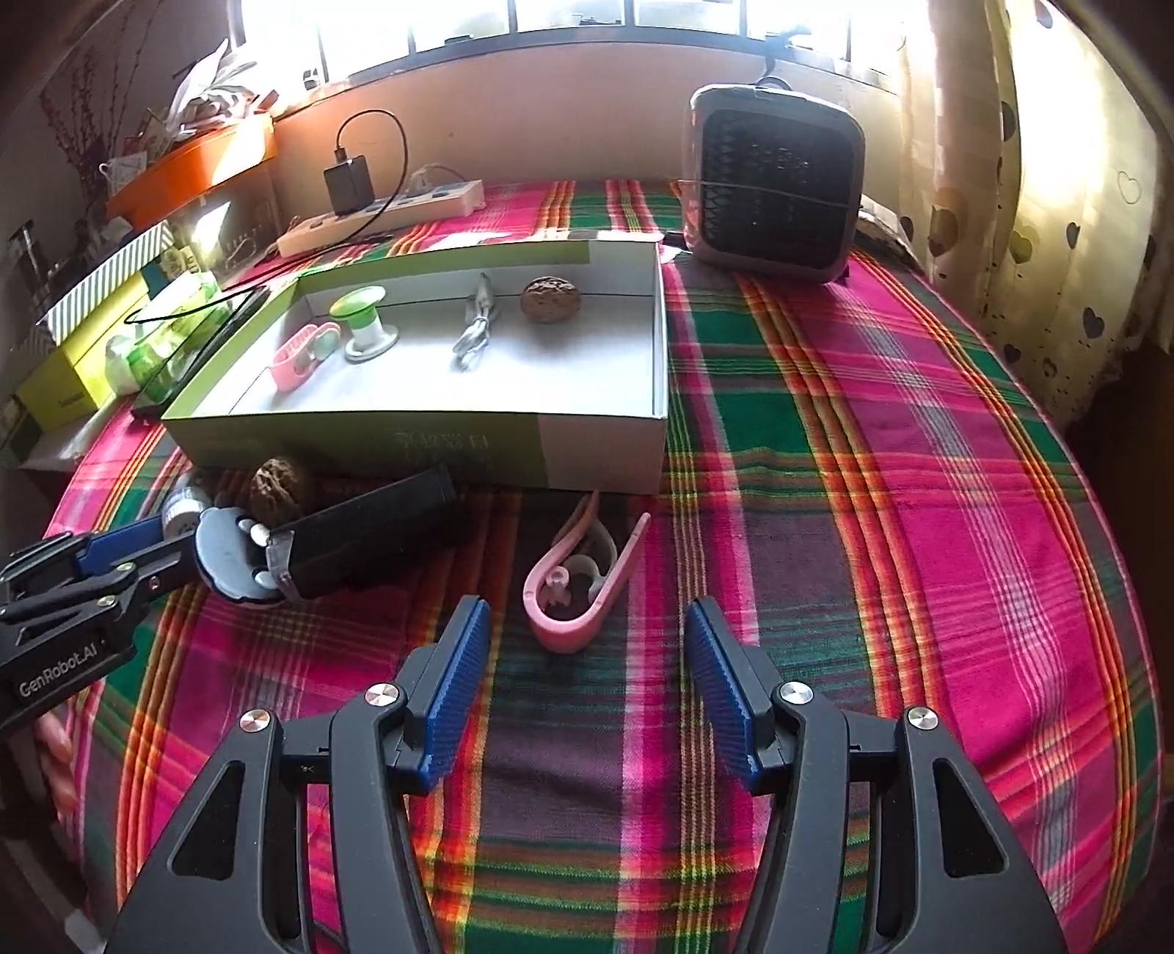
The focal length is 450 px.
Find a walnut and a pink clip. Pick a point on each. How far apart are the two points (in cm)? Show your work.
Walnut: at (548, 299), depth ≈ 20.6 cm
Pink clip: at (548, 584), depth ≈ 12.7 cm
Difference in the image plane ≈ 12.0 cm
Depth difference = 20.6 - 12.7 = 7.9 cm
Total distance = √(difference in the image plane² + depth difference²) = √(12.0² + 7.9²) = 14.4 cm
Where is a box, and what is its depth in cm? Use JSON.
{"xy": [499, 428], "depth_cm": 13.4}
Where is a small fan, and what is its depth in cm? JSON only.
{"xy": [772, 183], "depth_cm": 20.7}
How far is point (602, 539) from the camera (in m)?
0.140
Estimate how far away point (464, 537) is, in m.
0.147
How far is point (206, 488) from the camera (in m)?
0.169
